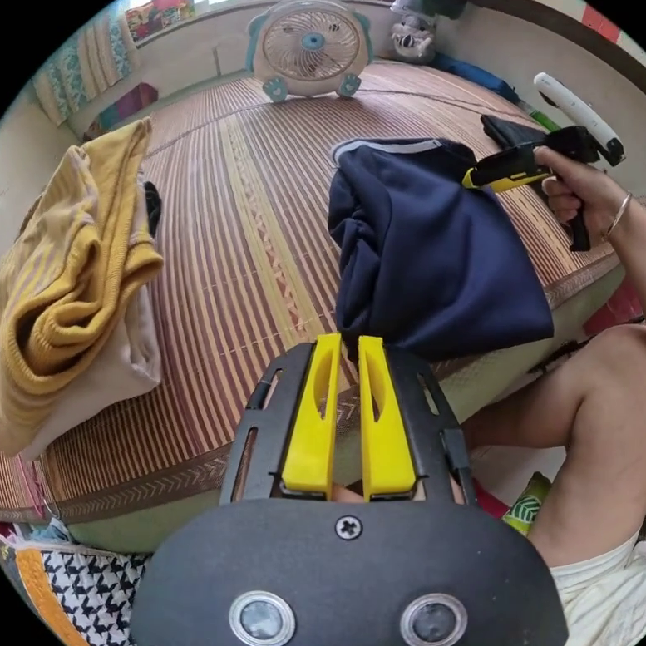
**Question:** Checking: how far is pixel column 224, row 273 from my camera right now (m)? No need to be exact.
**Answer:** Around 0.25 metres.

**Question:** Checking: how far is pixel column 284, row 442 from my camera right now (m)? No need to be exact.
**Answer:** Around 0.07 metres.

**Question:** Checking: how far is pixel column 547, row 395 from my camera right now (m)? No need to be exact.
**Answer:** Around 0.25 metres.

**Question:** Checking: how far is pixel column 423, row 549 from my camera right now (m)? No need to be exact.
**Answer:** Around 0.03 metres.

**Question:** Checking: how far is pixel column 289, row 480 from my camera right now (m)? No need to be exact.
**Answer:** Around 0.06 metres.

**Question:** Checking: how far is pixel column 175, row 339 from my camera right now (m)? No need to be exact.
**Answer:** Around 0.22 metres.

